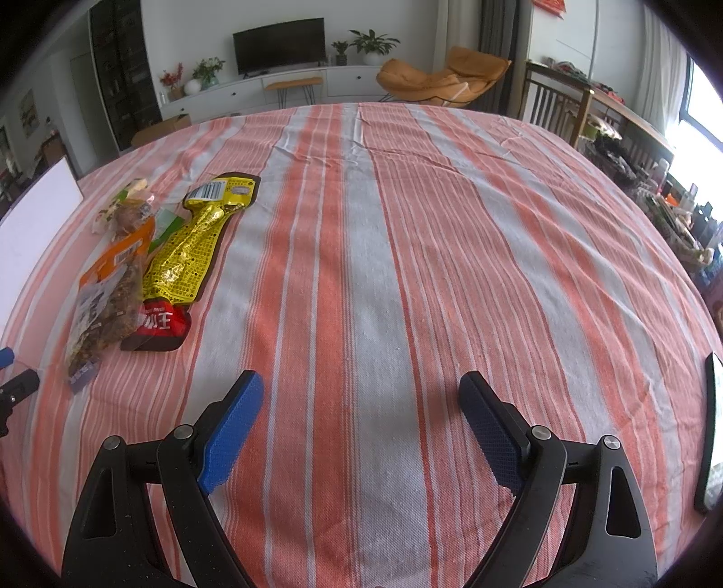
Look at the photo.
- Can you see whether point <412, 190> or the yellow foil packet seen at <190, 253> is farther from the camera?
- The more distant is point <412, 190>.
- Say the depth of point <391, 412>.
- 10.4 centimetres from the camera.
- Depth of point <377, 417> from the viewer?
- Point <377, 417> sits about 10.3 centimetres away.
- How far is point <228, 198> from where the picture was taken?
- About 19.1 centimetres from the camera.
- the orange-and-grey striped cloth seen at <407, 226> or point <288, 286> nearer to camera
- The closer one is point <288, 286>.
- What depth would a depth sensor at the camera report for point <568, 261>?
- It's 15.4 centimetres away.
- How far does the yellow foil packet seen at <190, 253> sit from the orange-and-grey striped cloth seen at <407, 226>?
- Best guess: 14.2 centimetres.
